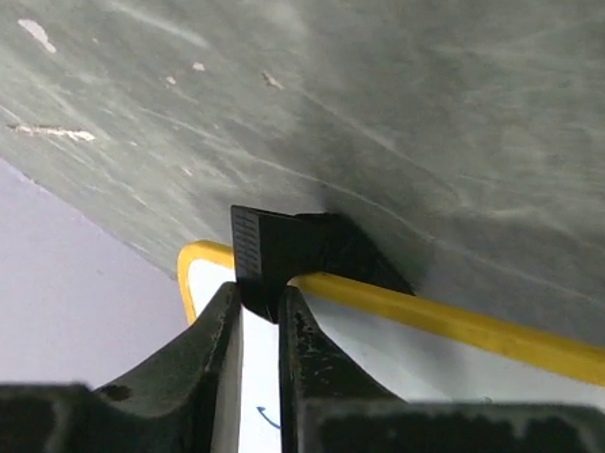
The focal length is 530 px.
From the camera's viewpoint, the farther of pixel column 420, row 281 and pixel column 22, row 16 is pixel column 420, row 281.
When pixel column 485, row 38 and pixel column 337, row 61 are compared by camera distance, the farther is pixel column 337, row 61.
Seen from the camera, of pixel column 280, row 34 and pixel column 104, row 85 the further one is pixel column 104, row 85.
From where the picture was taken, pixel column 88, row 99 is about 17.4 cm away.
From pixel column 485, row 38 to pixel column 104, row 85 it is 12.0 cm.
